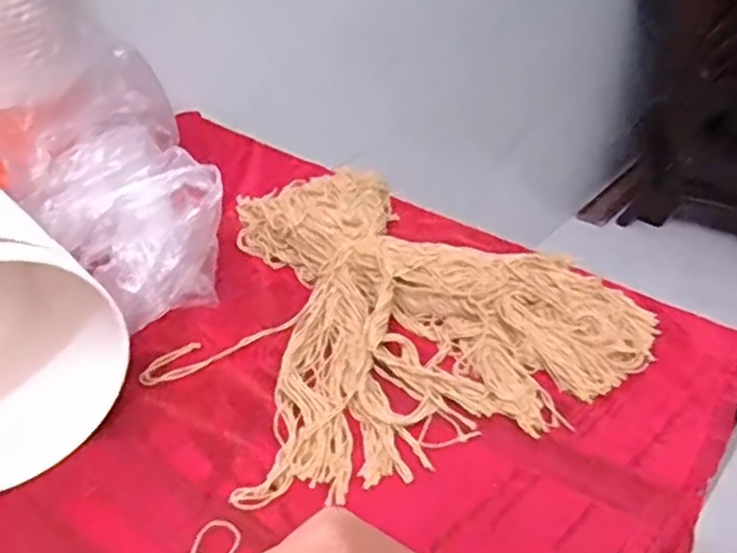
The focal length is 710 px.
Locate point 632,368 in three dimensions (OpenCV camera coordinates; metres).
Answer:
(0.206, 0.072, 0.541)

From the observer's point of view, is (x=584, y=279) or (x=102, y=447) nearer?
(x=102, y=447)

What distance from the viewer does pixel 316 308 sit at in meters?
0.607

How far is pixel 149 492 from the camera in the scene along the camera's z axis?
18.54 inches

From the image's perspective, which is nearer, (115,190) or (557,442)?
(557,442)

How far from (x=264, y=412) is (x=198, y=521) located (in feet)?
0.312

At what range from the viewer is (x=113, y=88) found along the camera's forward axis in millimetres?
746

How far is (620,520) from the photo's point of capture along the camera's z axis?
0.441 meters

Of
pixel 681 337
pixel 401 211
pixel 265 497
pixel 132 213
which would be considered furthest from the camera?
pixel 401 211

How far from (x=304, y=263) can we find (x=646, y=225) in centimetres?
180.4

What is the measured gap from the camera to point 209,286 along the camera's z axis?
651mm

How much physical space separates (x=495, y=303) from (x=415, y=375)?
92mm

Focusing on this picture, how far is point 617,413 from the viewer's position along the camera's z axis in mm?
515

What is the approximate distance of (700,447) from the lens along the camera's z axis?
485 millimetres

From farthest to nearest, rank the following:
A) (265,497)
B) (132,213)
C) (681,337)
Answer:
(132,213)
(681,337)
(265,497)

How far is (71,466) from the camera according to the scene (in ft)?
1.594

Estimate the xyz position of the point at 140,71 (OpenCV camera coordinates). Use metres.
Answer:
(-0.235, -0.213, 0.753)

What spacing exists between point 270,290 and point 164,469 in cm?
21.1

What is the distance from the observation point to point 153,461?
1.614 feet

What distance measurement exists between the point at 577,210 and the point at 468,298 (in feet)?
6.235

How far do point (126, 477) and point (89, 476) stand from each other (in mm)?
24

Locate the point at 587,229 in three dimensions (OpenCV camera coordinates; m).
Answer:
(0.750, -0.160, 2.392)

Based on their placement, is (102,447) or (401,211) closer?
(102,447)
